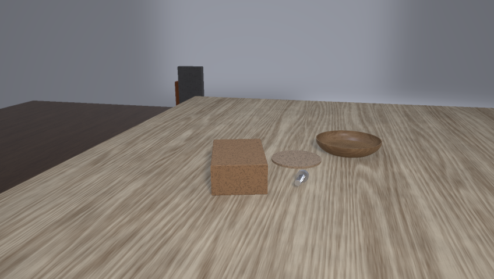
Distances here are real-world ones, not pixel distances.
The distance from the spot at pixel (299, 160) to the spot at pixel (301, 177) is 4.1 inches.
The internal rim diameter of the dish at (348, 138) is 4.7 inches.
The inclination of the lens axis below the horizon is 17°.
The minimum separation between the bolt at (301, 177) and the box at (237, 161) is 1.7 inches.
